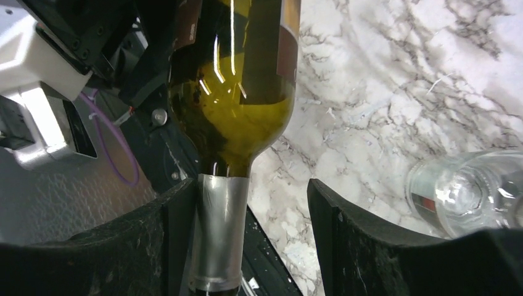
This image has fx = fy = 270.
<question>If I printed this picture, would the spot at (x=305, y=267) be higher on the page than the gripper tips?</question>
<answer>No.</answer>
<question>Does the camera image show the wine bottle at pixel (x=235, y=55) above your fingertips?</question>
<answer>Yes.</answer>
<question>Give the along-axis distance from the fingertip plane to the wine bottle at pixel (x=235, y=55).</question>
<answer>Roughly 34 millimeters.</answer>
